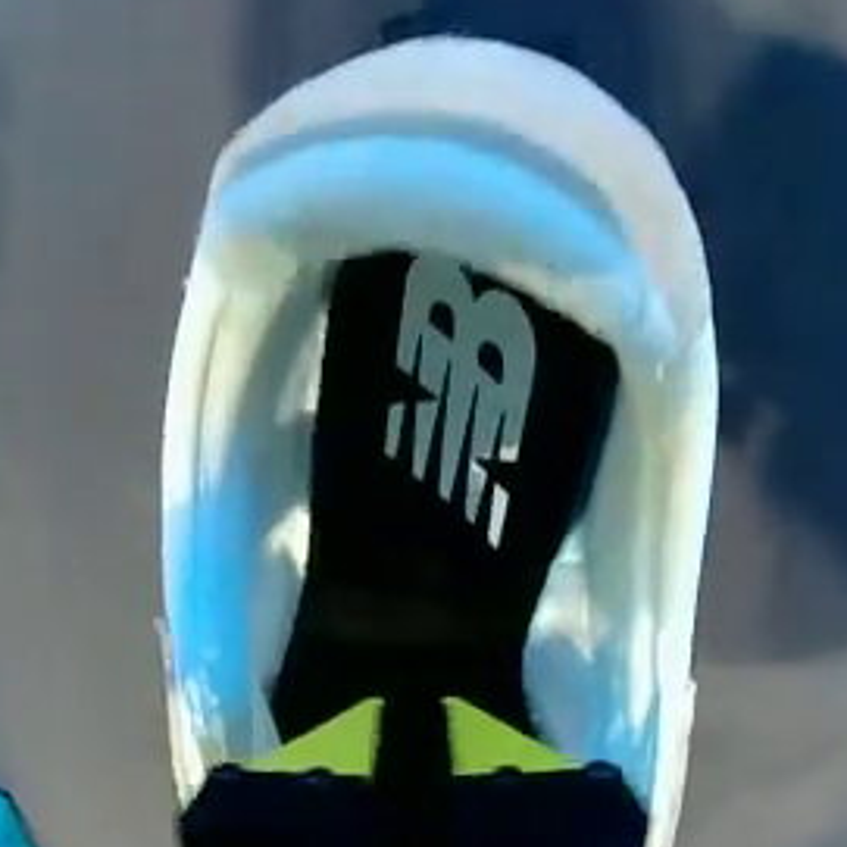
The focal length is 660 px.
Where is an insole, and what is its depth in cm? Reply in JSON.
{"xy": [461, 426], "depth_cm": 13.4}
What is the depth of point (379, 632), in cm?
14.4
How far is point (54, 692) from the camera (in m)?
0.238
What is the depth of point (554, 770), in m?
0.087
